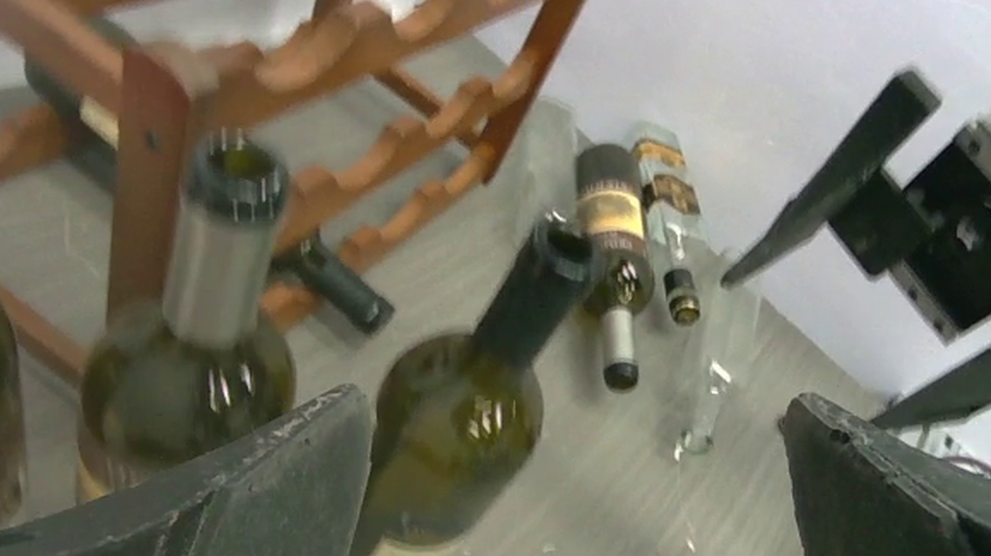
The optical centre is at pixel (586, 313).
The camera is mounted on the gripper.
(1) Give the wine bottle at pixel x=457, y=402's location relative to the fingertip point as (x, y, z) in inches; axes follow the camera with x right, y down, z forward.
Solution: [-2.0, 0.7, 5.9]
